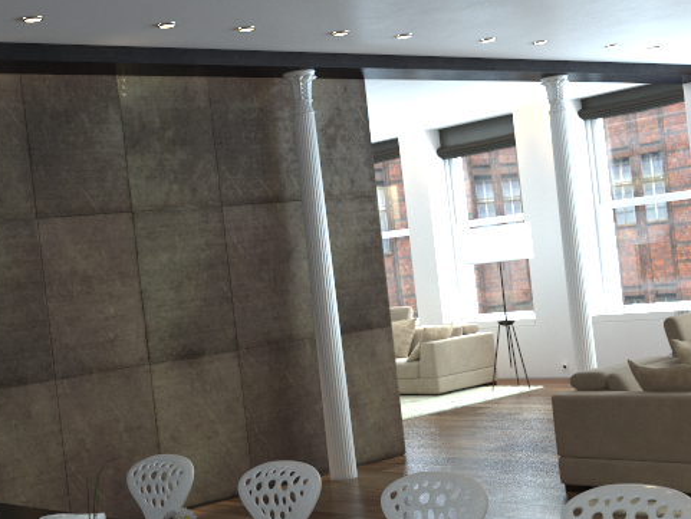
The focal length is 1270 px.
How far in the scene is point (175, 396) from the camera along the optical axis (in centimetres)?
839

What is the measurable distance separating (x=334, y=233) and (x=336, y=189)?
338 mm

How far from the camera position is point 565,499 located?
754cm

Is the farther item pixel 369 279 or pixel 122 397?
pixel 369 279

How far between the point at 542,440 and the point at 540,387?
11.7 feet

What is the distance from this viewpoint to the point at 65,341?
25.7 ft

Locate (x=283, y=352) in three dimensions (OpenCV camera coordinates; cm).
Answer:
(-44, 67, 907)

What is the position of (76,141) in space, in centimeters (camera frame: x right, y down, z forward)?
(-171, -75, 801)

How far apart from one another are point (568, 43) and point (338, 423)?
3461mm

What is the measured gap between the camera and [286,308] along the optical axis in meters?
9.12

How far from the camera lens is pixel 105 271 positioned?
8081mm

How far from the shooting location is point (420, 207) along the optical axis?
50.8 feet

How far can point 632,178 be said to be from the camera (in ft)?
45.3

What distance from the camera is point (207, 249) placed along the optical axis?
342 inches

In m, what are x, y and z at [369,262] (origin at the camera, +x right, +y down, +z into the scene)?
(0.18, 0.02, 9.75)

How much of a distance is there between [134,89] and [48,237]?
1216mm

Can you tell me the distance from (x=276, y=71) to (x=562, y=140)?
3.19 metres

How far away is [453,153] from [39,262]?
8311mm

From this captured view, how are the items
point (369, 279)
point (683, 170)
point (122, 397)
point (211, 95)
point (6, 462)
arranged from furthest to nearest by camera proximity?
1. point (683, 170)
2. point (369, 279)
3. point (211, 95)
4. point (122, 397)
5. point (6, 462)

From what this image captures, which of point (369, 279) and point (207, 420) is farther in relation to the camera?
point (369, 279)

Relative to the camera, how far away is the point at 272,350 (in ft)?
29.5

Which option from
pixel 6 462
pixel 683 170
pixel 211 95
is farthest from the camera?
pixel 683 170
